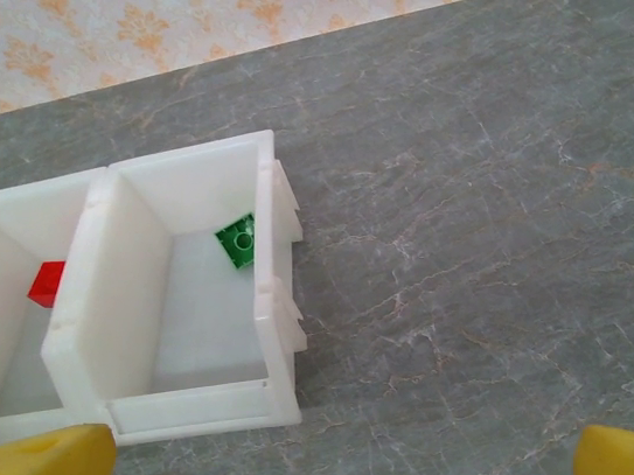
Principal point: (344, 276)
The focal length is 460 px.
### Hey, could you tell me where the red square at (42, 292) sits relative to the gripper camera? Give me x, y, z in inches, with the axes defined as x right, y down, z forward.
(-8.9, 0.5, 13.3)

